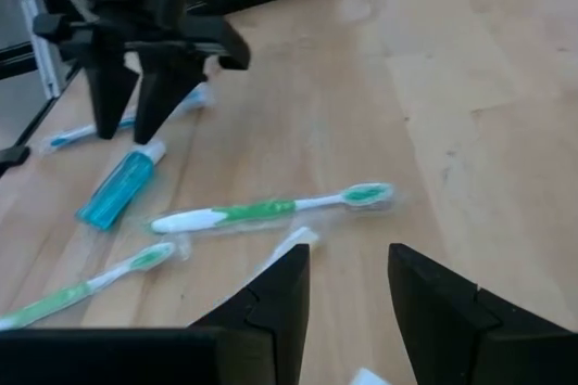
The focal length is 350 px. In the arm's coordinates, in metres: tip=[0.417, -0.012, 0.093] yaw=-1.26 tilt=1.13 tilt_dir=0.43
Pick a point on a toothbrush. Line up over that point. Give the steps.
Toothbrush: at (367, 195)
Going straight down, the gripper lands at: (382, 354)
Offset right in the image ≈ 0.005 m, after correcting for the viewing angle (in raw pixels, the point is left of the landing spot)
Offset up in the image ≈ 0.091 m
Image right, in the arm's axes = (cos(yaw), sin(yaw)) = (cos(-1.26), sin(-1.26)) = (0.306, -0.952)
Image up, in the arm's axes = (-sin(yaw), cos(yaw)) = (0.952, 0.306)
Move = offset right * image right + offset up * image up = 0.005 * (0.306, -0.952) + 0.091 * (0.952, 0.306) = (0.088, 0.023) m
Target = tip + move = (0.417, -0.012) + (0.088, 0.023) = (0.505, 0.011) m
Distance to move = sqrt(0.088^2 + 0.023^2) = 0.091 m
Lined up before the move (within 0.02 m)? 0.091 >= 0.02, so no
